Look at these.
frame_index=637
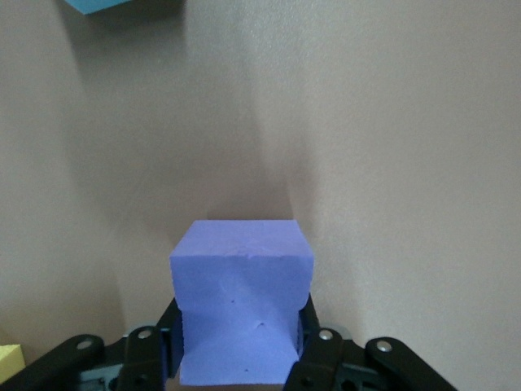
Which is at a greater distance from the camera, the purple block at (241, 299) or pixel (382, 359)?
The purple block at (241, 299).
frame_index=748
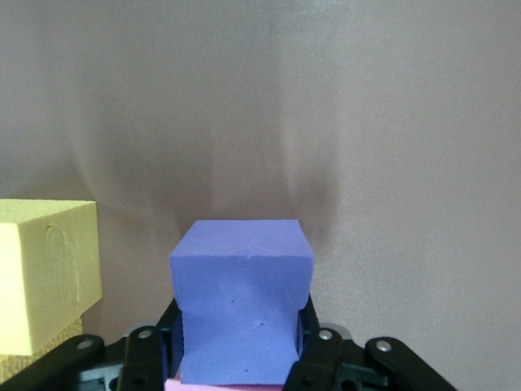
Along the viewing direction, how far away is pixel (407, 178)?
0.179 meters.
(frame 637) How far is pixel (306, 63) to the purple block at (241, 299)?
0.130 meters.
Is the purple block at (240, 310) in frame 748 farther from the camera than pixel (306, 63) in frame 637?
No.
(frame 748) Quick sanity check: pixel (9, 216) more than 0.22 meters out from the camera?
No.
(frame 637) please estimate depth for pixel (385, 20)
0.173 meters.
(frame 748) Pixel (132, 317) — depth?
0.201 meters.
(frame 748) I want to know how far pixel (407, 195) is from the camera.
0.180 meters.
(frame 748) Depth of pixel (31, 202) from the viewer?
0.185 meters.
